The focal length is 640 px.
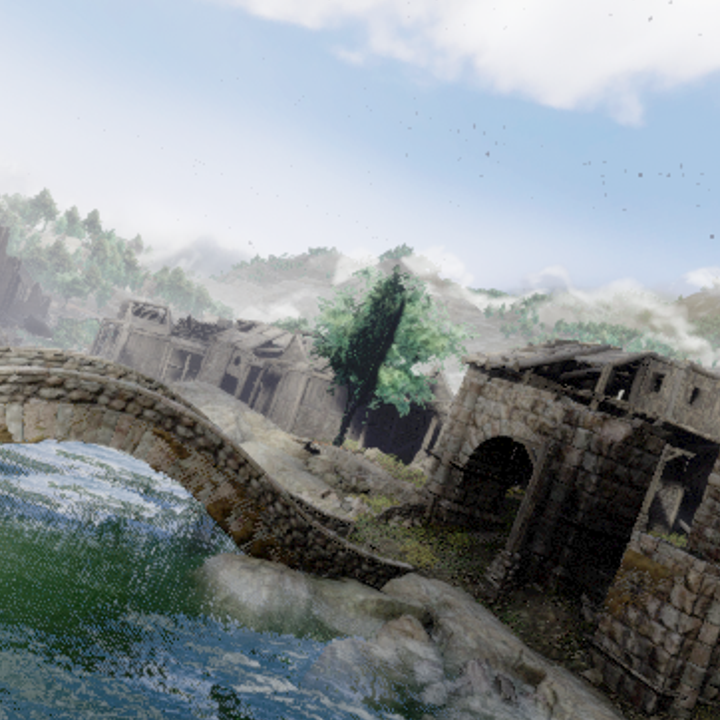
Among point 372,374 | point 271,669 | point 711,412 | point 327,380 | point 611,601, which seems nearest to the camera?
point 271,669

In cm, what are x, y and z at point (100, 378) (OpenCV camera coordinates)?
(-636, 49, 1481)

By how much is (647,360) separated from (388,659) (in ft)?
82.9

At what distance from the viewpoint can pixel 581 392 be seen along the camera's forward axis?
34674 mm

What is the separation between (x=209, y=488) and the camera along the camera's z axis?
16.6 meters

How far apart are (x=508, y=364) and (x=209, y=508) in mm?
22774

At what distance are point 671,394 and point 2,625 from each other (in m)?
30.6

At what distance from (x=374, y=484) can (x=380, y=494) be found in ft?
5.56

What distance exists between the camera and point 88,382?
14741 millimetres

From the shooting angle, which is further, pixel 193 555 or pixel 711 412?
pixel 711 412

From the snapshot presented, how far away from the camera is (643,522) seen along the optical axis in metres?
32.3

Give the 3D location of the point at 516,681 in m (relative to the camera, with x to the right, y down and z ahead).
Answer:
(3.68, 7.85, 15.99)

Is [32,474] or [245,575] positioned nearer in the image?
[245,575]

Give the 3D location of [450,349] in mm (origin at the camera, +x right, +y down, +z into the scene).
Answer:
(5590, -619, 42400)

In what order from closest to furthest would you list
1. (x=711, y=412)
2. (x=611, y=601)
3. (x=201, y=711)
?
(x=201, y=711), (x=611, y=601), (x=711, y=412)

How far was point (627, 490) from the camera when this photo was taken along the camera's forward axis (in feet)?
72.4

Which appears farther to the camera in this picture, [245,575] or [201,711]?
[245,575]

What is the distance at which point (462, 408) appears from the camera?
88.0 feet

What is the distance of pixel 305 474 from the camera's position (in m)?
30.2

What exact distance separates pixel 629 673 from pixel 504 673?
9.43 feet

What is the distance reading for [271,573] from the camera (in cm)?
1642

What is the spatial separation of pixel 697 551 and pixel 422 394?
25441 mm

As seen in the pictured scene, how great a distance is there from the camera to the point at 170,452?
52.2 ft
